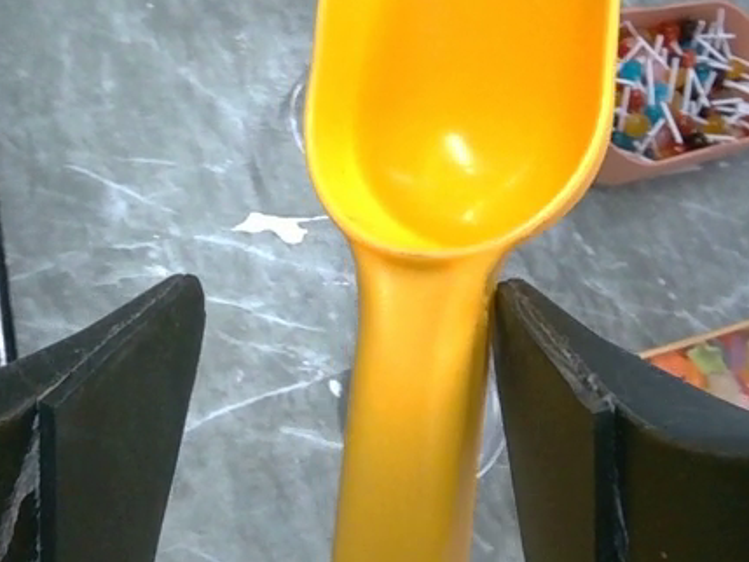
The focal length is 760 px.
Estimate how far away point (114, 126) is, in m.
0.360
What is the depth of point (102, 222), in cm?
34.3
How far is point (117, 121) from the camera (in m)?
0.362
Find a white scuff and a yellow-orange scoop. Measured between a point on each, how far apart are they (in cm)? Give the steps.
White scuff: at (287, 227), depth ~ 37.8 cm
Yellow-orange scoop: at (467, 20), depth ~ 16.0 cm
Gap across the image ~ 8.2 cm
Depth gap = 37.8 - 16.0 = 21.8 cm
Distance = sqrt(gap across the image**2 + depth gap**2) = sqrt(8.2**2 + 21.8**2) = 23.3 cm
